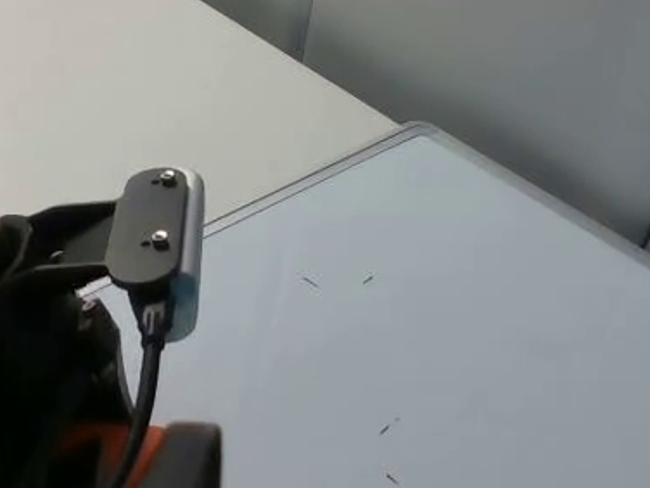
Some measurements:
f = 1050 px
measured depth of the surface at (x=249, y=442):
0.613 meters.
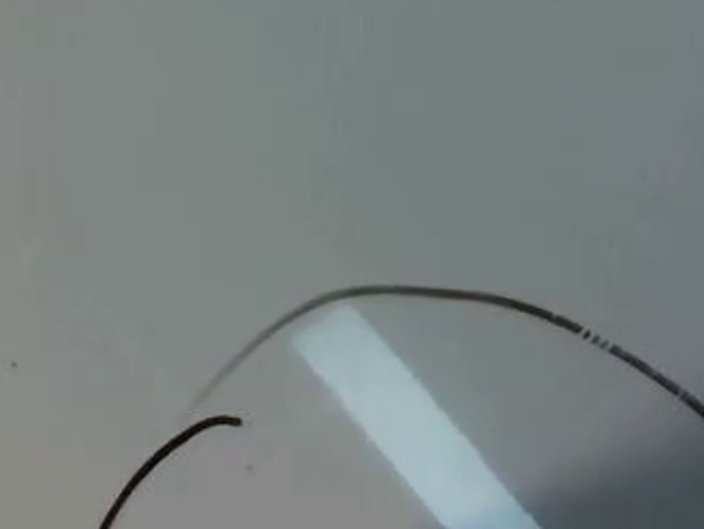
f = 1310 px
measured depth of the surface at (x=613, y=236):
0.218 meters.
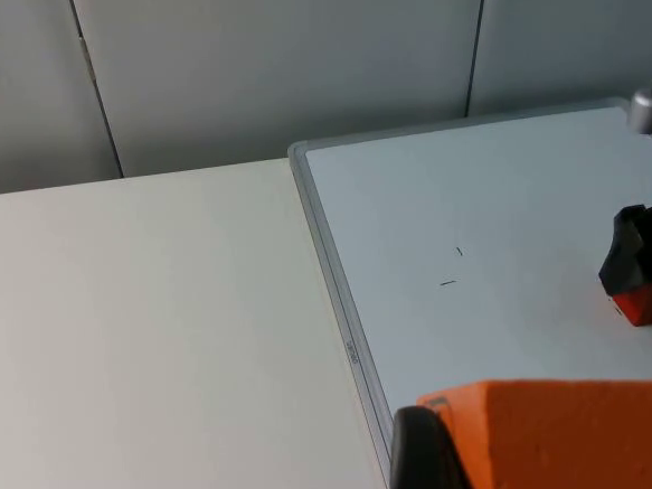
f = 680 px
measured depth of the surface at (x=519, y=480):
0.091 meters.
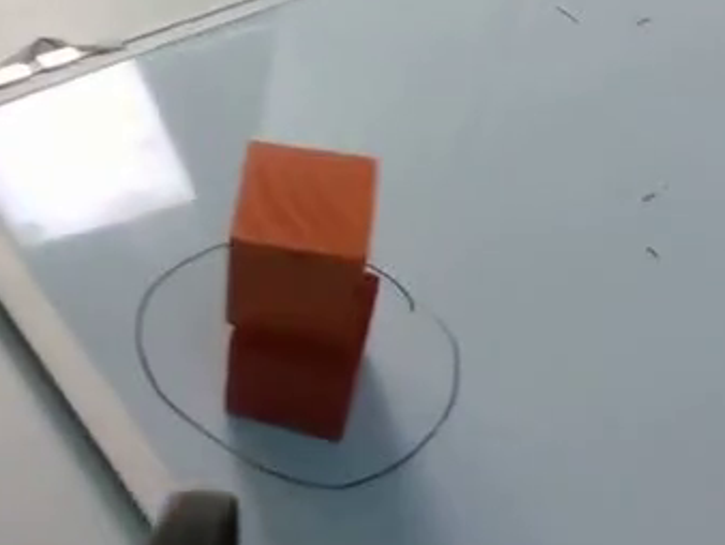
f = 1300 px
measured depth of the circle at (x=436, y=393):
0.547 meters.
